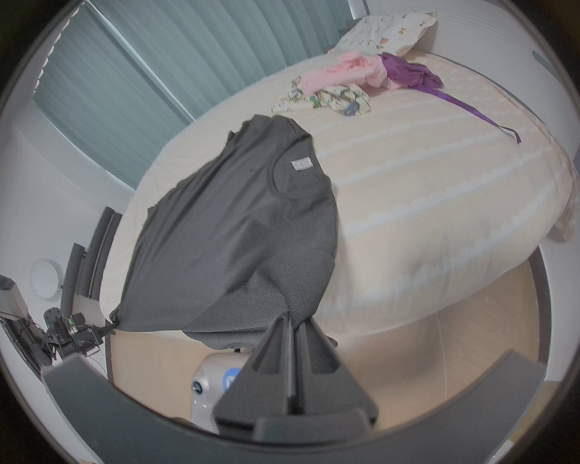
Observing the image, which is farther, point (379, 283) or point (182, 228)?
point (182, 228)

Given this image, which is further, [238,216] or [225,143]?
[225,143]

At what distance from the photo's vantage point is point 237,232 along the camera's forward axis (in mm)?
219

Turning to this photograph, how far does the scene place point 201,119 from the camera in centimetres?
90.0

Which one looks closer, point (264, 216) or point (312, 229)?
point (312, 229)

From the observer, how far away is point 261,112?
0.443 meters

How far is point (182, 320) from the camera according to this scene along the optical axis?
0.665ft

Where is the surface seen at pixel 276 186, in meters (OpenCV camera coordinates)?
(-0.020, -0.072, 0.238)

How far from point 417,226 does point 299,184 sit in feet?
0.537

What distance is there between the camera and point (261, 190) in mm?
245

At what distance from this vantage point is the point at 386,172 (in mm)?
188

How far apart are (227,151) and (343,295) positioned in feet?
1.331

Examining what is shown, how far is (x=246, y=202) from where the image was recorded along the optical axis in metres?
0.246

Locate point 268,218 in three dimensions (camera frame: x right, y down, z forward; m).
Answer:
(-0.028, -0.019, 0.209)

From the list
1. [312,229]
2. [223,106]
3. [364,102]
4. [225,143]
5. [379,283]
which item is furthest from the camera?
[223,106]

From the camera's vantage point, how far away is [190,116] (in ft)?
3.928

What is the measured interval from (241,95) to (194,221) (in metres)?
0.991

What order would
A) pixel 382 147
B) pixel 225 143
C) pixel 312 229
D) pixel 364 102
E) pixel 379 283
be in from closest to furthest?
pixel 379 283 → pixel 312 229 → pixel 382 147 → pixel 364 102 → pixel 225 143

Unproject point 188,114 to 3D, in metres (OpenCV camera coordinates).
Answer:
(-1.026, -1.192, 1.170)

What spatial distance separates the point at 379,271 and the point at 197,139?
86.9 centimetres

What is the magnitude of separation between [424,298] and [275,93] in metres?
0.778

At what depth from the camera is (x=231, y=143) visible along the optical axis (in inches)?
14.69

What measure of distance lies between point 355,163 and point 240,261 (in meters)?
0.216
